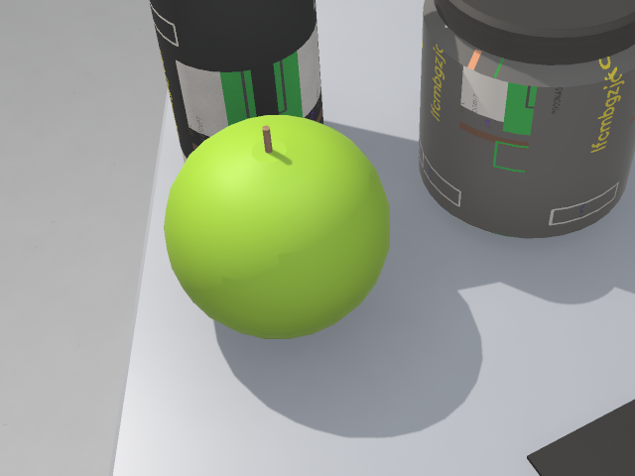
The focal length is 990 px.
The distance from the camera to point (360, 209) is 13.0 in.
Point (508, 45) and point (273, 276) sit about 4.3 in from each other.
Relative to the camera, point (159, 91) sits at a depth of 66.6 in.
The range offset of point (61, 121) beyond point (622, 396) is 51.5 in.
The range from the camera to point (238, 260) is 12.7 in.
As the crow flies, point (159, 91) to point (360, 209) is 55.6 in.
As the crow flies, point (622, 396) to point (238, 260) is 5.7 in.
